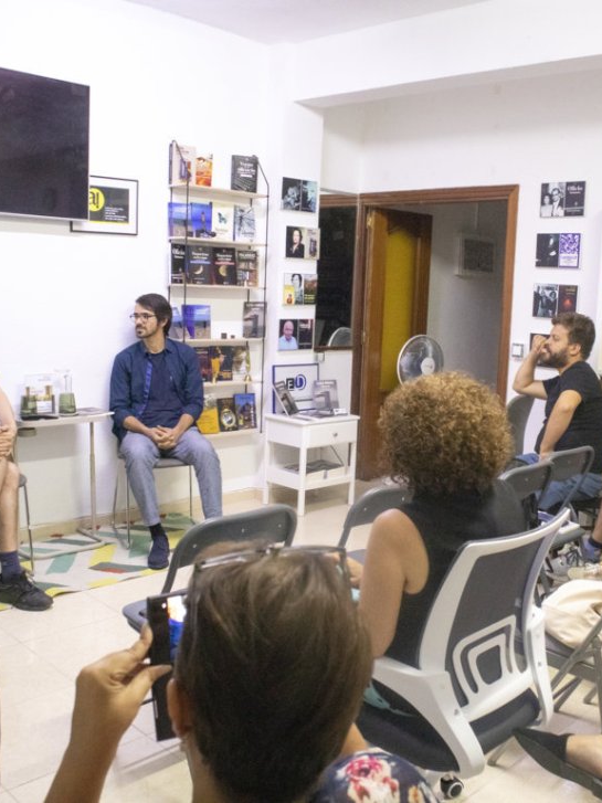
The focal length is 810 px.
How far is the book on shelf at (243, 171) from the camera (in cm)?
525.4
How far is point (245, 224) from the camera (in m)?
5.320
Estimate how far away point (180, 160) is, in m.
4.930
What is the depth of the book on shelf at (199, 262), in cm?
507.0
